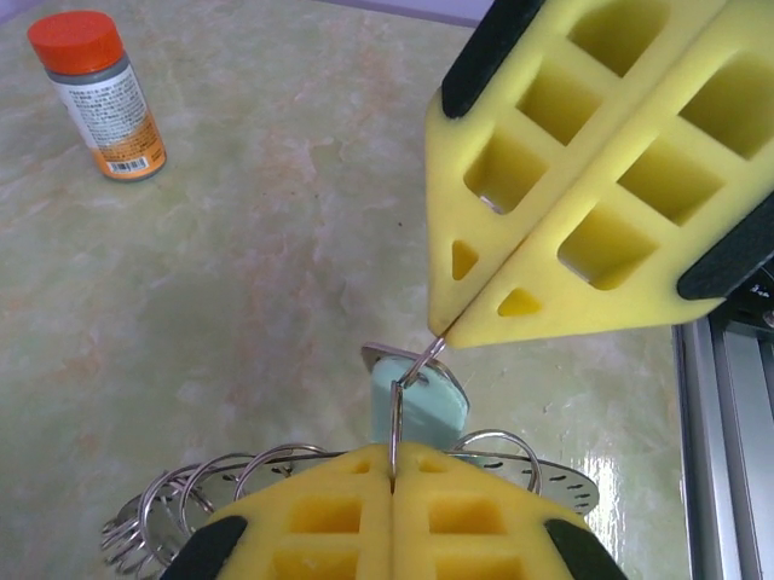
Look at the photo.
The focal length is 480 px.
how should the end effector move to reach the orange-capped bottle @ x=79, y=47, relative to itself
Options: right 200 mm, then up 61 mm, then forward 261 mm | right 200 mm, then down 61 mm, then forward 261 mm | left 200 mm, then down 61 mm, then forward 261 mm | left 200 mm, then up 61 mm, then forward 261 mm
left 200 mm, then up 61 mm, then forward 261 mm
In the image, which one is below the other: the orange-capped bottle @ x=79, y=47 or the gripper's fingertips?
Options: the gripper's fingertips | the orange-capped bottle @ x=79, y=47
the gripper's fingertips
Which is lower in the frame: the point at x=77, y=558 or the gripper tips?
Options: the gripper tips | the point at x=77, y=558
the point at x=77, y=558
